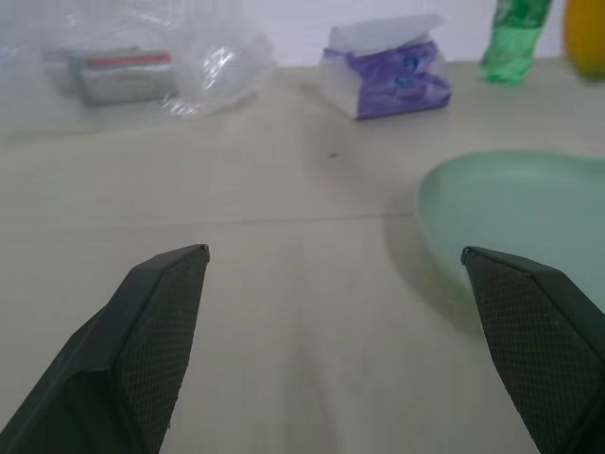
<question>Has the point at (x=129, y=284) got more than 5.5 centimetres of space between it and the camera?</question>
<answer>Yes.</answer>
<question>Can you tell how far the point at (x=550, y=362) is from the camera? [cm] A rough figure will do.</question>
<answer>Maybe 7 centimetres.</answer>
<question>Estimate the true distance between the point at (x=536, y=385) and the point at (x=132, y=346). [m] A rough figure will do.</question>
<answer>0.07 metres</answer>
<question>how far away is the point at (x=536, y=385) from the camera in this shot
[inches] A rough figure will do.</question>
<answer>Maybe 3 inches.</answer>
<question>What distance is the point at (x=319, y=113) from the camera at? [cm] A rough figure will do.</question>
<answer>Roughly 43 centimetres from the viewpoint.</answer>
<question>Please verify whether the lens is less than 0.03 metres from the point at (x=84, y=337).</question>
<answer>No.</answer>
